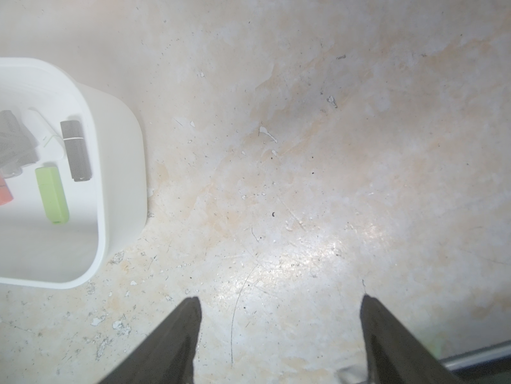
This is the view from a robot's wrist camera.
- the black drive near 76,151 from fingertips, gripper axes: 19.7 centimetres to the left / 2.3 centimetres up / 14.4 centimetres forward.
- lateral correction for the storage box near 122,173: Left.
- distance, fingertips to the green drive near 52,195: 27.1 centimetres.
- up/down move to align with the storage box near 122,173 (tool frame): 1.9 centimetres up.
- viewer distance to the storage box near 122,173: 17.9 centimetres.
